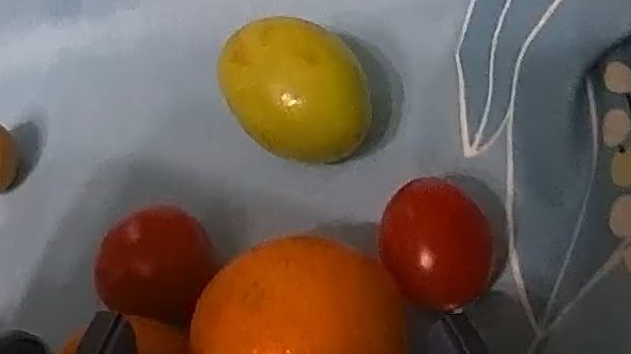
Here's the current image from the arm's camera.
Q1. More than 8 centimetres wide: is that true of the yellow-green fruit at (292, 82)? Yes or no?
A1. no

Q2. Please give distance of the red fruit at (437, 255) from the yellow-green fruit at (292, 82). Report lengths in cm. No need to be exact. Spell it out.
A2. six centimetres

